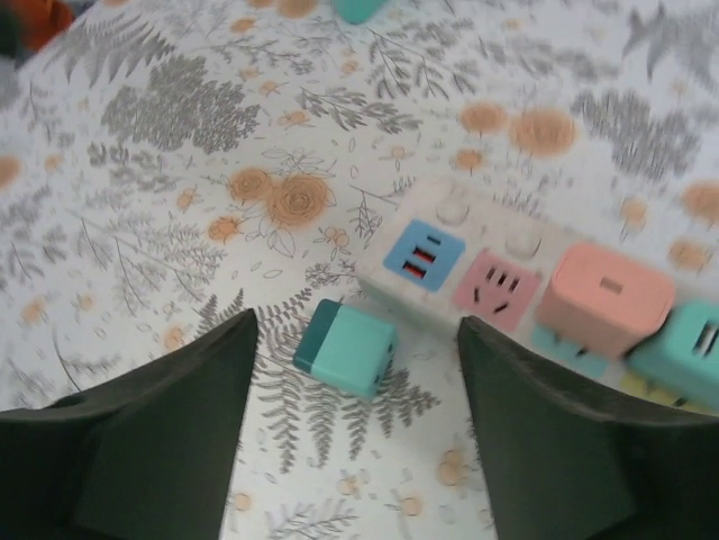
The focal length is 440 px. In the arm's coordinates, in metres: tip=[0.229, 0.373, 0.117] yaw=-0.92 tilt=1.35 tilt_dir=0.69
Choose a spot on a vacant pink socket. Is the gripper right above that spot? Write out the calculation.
Vacant pink socket: at (495, 289)
Where the gripper would land: (393, 391)
Error right in the picture: about 0.057 m
Error up in the picture: about 0.042 m
Picture right, in the arm's axes = (cos(yaw), sin(yaw)) = (cos(-0.92), sin(-0.92)) = (0.606, -0.796)
Picture up, in the arm's axes = (-sin(yaw), cos(yaw)) = (0.796, 0.606)
Move = error right * picture right + error up * picture up = 0.057 * (0.606, -0.796) + 0.042 * (0.796, 0.606) = (0.068, -0.020) m
Target = tip + move = (0.229, 0.373) + (0.068, -0.020) = (0.297, 0.353) m
Distance to move = sqrt(0.068^2 + (-0.020)^2) = 0.071 m
Lined up (within 0.02 m)? 0.071 >= 0.02, so no
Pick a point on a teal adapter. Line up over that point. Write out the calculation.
Teal adapter: at (680, 349)
Where the gripper would land: (393, 391)
Error right in the picture: about 0.111 m
Error up in the picture: about -0.006 m (measured in the arm's xy plane; from this camera angle, the point appears above the landing spot)
Picture right, in the arm's axes = (cos(yaw), sin(yaw)) = (cos(-0.92), sin(-0.92)) = (0.606, -0.796)
Picture up, in the arm's axes = (-sin(yaw), cos(yaw)) = (0.796, 0.606)
Move = error right * picture right + error up * picture up = 0.111 * (0.606, -0.796) + (-0.006) * (0.796, 0.606) = (0.062, -0.092) m
Target = tip + move = (0.229, 0.373) + (0.062, -0.092) = (0.291, 0.281) m
Distance to move = sqrt(0.062^2 + (-0.092)^2) = 0.111 m
Already lined up (within 0.02 m)? 0.111 >= 0.02, so no
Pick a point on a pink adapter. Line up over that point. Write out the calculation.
Pink adapter: at (607, 298)
Where the gripper would land: (393, 391)
Error right in the picture: about 0.093 m
Error up in the picture: about 0.016 m
Picture right, in the arm's axes = (cos(yaw), sin(yaw)) = (cos(-0.92), sin(-0.92)) = (0.606, -0.796)
Picture up, in the arm's axes = (-sin(yaw), cos(yaw)) = (0.796, 0.606)
Move = error right * picture right + error up * picture up = 0.093 * (0.606, -0.796) + 0.016 * (0.796, 0.606) = (0.069, -0.064) m
Target = tip + move = (0.229, 0.373) + (0.069, -0.064) = (0.298, 0.309) m
Distance to move = sqrt(0.069^2 + (-0.064)^2) = 0.094 m
Already lined up (within 0.02 m)? 0.094 >= 0.02, so no
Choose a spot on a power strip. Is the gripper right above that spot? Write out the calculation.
Power strip: at (396, 270)
Where the gripper would land: (393, 391)
Error right in the picture: about 0.007 m
Error up in the picture: about 0.057 m
Picture right, in the arm's axes = (cos(yaw), sin(yaw)) = (cos(-0.92), sin(-0.92)) = (0.606, -0.796)
Picture up, in the arm's axes = (-sin(yaw), cos(yaw)) = (0.796, 0.606)
Move = error right * picture right + error up * picture up = 0.007 * (0.606, -0.796) + 0.057 * (0.796, 0.606) = (0.050, 0.029) m
Target = tip + move = (0.229, 0.373) + (0.050, 0.029) = (0.279, 0.402) m
Distance to move = sqrt(0.050^2 + 0.029^2) = 0.058 m
Lined up (within 0.02 m)? 0.058 >= 0.02, so no
